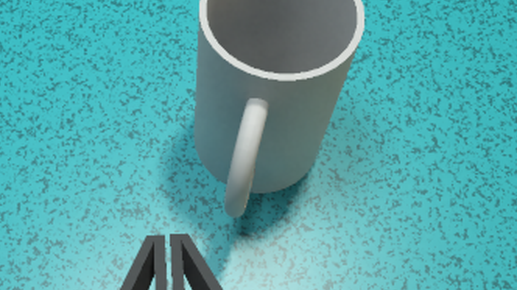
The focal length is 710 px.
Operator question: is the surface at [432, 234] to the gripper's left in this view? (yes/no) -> no
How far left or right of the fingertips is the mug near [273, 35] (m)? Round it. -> right 0.06 metres
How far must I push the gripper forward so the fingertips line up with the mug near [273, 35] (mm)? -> 242 millimetres
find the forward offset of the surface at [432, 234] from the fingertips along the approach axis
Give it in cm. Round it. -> 20 centimetres
